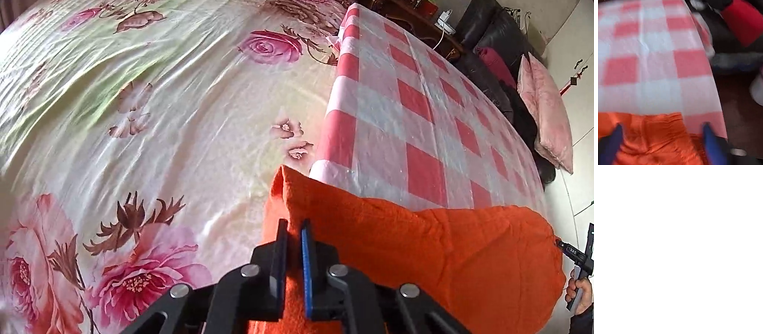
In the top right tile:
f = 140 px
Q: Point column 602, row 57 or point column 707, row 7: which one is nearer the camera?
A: Point column 602, row 57
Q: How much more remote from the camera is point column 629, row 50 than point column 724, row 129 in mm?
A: 59 mm
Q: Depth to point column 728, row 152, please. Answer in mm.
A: 74 mm
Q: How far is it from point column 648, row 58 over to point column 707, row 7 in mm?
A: 491 mm
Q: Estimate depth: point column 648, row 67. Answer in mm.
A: 201 mm
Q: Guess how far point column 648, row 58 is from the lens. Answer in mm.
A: 212 mm
